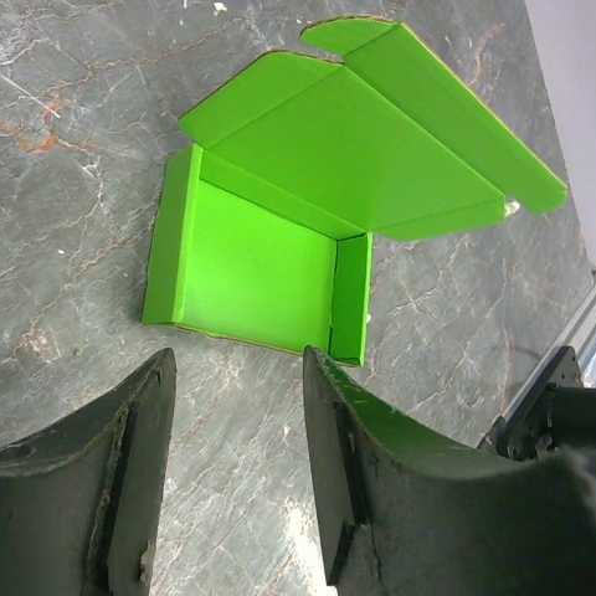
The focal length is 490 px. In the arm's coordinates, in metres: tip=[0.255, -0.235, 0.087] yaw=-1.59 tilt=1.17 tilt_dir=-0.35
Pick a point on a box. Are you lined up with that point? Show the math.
Box: at (316, 155)
Spot straight below the gripper: (128, 371)
Error right in the picture ≈ 0.052 m
Error up in the picture ≈ 0.090 m
Picture right, in the arm's axes = (cos(yaw), sin(yaw)) = (cos(-1.59), sin(-1.59)) = (-0.019, -1.000)
Picture up, in the arm's axes = (-sin(yaw), cos(yaw)) = (1.000, -0.019)
Move = error right * picture right + error up * picture up = 0.052 * (-0.019, -1.000) + 0.090 * (1.000, -0.019) = (0.089, -0.054) m
Goal = tip + move = (0.255, -0.235) + (0.089, -0.054) = (0.344, -0.289) m
Distance to move = sqrt(0.089^2 + (-0.054)^2) = 0.104 m
Lined up (within 0.02 m)? 0.104 >= 0.02, so no
